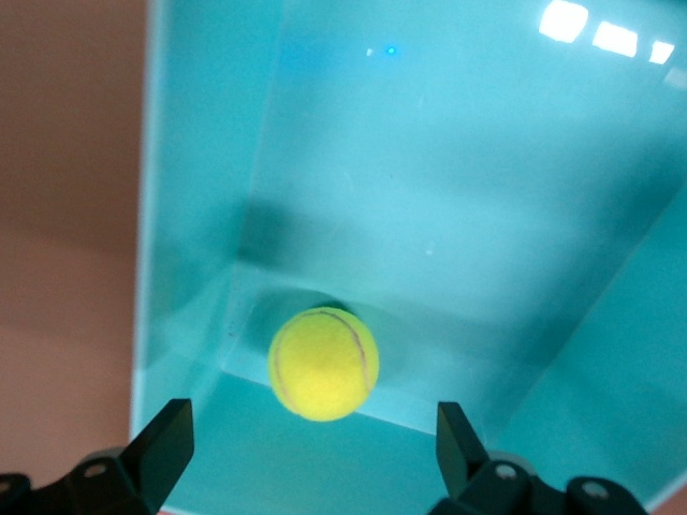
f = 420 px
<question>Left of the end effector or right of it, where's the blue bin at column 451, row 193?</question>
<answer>right</answer>
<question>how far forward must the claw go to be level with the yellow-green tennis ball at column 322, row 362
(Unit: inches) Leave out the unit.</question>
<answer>2.5</answer>
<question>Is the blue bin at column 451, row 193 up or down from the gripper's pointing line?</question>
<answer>up</answer>
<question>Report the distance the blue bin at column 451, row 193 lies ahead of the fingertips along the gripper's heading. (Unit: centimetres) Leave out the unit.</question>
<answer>7.0</answer>
